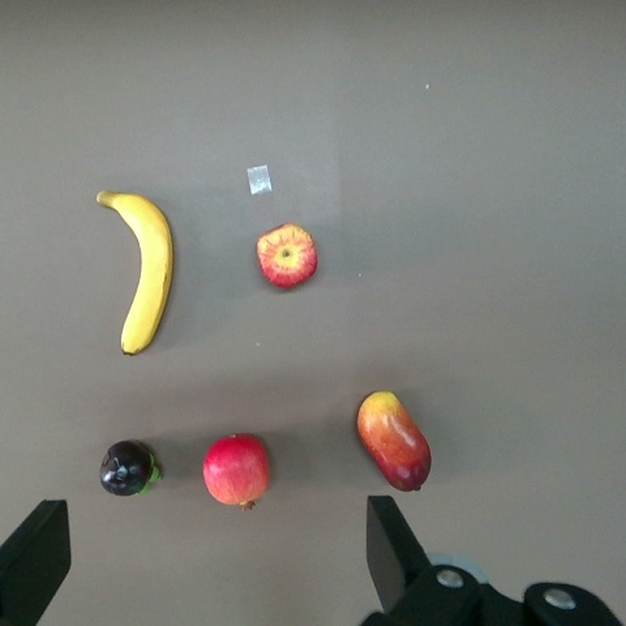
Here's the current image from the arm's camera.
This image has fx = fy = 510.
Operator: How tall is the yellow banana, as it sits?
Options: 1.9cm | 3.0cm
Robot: 3.0cm
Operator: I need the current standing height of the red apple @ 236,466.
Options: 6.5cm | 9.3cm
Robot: 6.5cm
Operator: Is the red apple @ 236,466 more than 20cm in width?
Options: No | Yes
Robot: No
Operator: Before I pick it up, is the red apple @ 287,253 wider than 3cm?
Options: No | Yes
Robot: Yes
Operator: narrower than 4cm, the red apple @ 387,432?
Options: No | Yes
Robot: No
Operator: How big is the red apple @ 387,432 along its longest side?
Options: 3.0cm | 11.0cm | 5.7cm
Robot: 11.0cm
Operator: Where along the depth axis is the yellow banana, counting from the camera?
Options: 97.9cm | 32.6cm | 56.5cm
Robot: 56.5cm
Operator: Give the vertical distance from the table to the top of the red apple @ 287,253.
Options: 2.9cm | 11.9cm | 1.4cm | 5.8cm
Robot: 5.8cm
